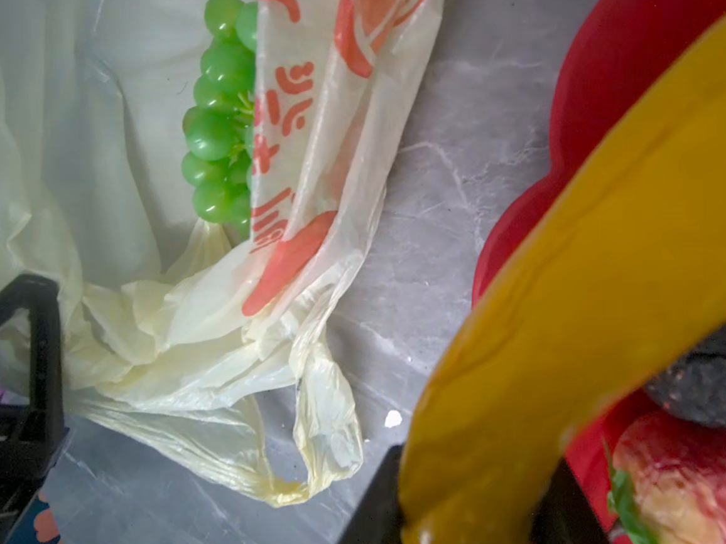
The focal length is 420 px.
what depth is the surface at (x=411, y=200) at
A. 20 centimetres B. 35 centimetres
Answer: A
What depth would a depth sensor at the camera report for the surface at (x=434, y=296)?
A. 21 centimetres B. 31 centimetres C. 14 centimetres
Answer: A
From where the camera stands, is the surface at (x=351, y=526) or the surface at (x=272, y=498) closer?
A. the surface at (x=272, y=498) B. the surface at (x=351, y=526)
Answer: B
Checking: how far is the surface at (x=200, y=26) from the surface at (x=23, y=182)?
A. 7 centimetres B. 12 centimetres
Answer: B
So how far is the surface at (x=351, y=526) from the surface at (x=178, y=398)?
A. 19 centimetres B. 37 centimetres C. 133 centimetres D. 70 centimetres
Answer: A
